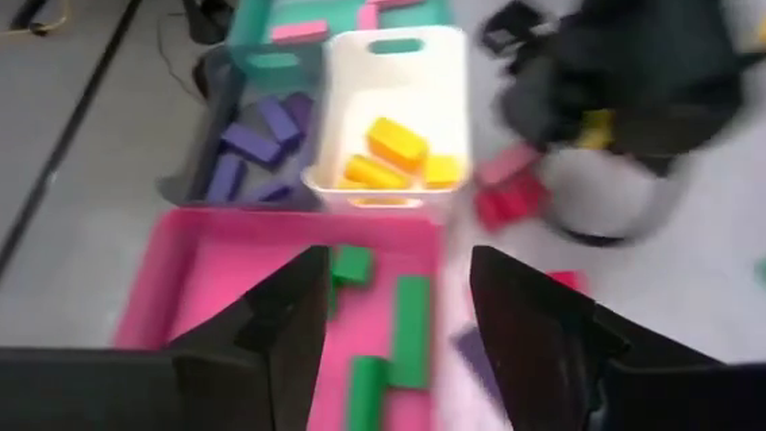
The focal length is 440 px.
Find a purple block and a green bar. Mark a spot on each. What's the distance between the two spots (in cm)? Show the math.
Purple block: pixel (249, 142), depth ~ 48.4 cm
Green bar: pixel (411, 350), depth ~ 35.0 cm
Difference across the image ~ 24.2 cm
Depth difference = 48.4 - 35.0 = 13.4 cm
Straight-line distance = sqrt(difference across the image**2 + depth difference**2) = sqrt(24.2**2 + 13.4**2) = 27.7 cm
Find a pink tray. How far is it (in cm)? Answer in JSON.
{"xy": [215, 247], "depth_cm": 44.3}
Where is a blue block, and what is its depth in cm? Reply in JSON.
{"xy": [287, 133], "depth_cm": 48.1}
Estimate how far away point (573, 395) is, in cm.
6.2
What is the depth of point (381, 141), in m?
0.43
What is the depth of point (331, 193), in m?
0.36
